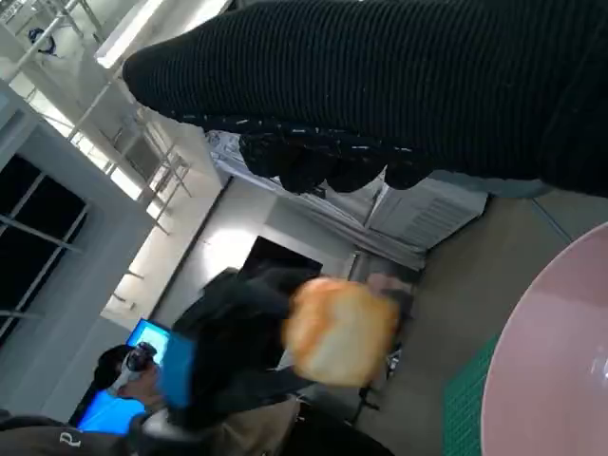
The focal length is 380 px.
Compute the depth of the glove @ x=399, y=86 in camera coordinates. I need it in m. Approx. 0.077 m.
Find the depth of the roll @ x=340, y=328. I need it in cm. Approx. 17.3 cm.
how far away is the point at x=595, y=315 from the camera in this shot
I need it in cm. Approx. 23.2 cm.
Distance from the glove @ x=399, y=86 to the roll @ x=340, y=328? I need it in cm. Approx. 12.1 cm.
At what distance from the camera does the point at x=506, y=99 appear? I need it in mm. Approx. 70 mm.
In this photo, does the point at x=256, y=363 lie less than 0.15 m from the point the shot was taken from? No.
